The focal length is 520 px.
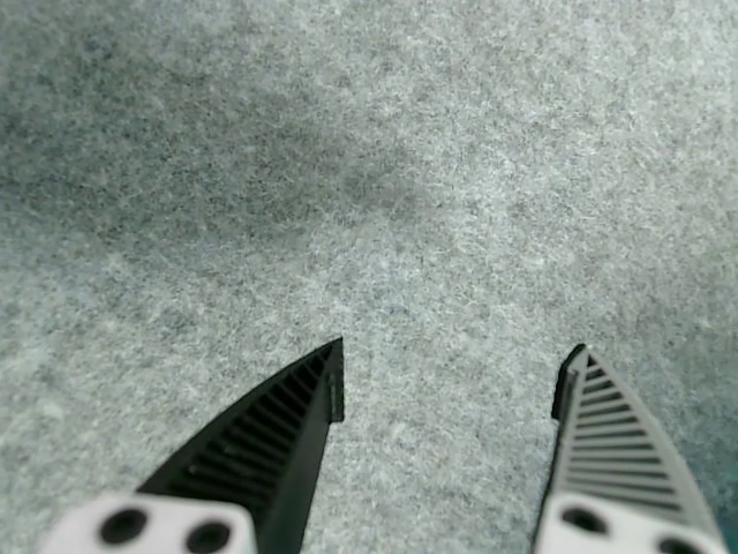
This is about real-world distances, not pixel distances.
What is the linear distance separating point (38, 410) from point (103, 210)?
5.5cm

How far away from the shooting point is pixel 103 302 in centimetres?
14.1

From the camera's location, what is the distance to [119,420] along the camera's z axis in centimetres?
14.2

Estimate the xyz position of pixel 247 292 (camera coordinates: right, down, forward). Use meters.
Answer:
(-0.032, 0.006, 0.150)

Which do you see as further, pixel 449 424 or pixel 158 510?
pixel 449 424

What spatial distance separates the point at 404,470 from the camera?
0.16m

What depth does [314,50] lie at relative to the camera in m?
0.16

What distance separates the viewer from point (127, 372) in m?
0.14

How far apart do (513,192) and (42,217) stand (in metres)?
0.14

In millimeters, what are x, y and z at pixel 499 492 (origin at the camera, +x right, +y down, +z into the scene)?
(43, 67, 162)

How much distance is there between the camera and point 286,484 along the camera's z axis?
0.294 ft

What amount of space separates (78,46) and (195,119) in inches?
1.36

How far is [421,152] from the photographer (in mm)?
166

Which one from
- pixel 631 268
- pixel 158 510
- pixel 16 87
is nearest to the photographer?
pixel 158 510

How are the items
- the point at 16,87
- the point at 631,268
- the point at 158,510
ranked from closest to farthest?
the point at 158,510 < the point at 16,87 < the point at 631,268

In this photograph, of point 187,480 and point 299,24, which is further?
point 299,24

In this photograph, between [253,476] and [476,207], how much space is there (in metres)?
0.11

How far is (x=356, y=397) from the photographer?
15.6 cm

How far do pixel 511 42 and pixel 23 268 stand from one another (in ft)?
0.53

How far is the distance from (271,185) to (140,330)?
0.177 ft

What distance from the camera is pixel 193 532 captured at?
0.07 m

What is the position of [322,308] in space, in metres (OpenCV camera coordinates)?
(-0.011, 0.011, 0.155)
